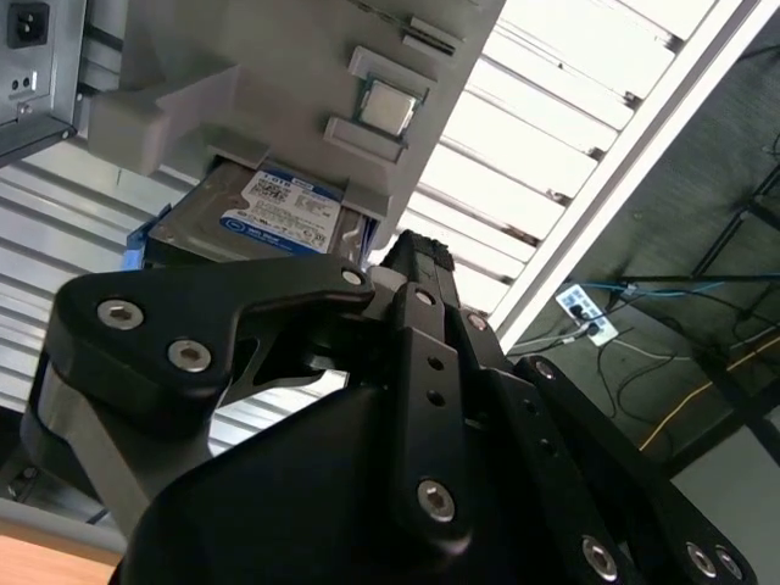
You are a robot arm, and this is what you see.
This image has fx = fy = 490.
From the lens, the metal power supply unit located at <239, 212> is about 270 millimeters away.
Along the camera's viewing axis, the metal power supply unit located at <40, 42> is 298 millimeters out.
